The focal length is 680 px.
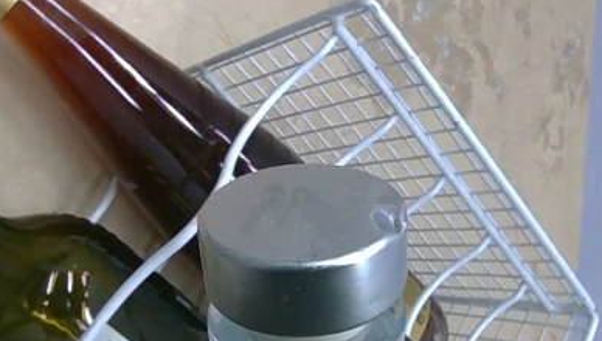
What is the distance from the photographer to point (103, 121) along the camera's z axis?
28.3 centimetres

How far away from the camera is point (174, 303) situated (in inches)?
10.88

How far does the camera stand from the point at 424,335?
1.096 ft

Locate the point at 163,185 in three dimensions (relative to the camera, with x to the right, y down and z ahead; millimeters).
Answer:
(-59, 6, 290)

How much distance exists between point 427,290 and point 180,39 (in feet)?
0.60

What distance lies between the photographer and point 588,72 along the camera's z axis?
63.1 centimetres

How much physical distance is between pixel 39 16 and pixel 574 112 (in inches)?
19.50

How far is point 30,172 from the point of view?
1.019ft

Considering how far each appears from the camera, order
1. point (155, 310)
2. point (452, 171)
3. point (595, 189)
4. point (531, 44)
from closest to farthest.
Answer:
point (155, 310) < point (452, 171) < point (531, 44) < point (595, 189)

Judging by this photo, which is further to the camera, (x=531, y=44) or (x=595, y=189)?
(x=595, y=189)

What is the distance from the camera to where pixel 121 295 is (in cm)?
22.4

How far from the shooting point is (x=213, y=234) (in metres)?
0.10

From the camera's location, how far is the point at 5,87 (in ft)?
1.01

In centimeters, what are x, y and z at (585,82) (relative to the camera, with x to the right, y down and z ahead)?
(26.9, -8.3, 62.7)

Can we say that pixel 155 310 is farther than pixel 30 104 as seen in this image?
No

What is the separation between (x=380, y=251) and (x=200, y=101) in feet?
0.69

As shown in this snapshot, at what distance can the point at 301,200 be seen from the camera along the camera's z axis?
0.11 meters

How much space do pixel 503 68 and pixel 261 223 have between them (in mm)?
486

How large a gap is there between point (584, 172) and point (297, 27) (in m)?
0.43

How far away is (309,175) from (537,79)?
0.51m

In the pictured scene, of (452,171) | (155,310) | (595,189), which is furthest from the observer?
(595,189)

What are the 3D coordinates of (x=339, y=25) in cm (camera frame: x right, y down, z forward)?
(1.5, -5.6, 26.0)
